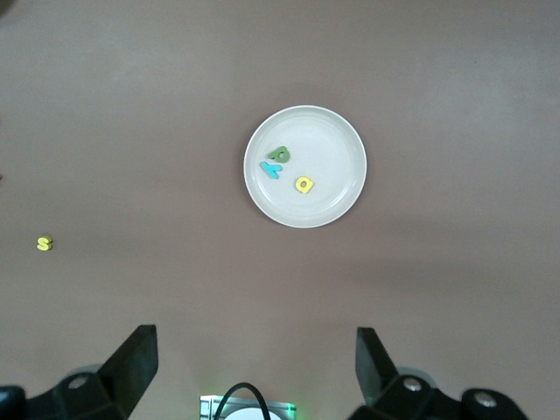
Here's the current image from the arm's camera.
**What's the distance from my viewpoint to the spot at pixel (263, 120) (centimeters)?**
55.3 cm.

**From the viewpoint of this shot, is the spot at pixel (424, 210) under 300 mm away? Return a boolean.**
False

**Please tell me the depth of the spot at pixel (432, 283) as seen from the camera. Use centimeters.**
61.7 cm.

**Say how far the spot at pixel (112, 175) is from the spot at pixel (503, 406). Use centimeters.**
61.1 cm.

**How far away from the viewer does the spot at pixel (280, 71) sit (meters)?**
0.533 m.

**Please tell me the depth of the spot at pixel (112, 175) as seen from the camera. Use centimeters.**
57.8 cm.

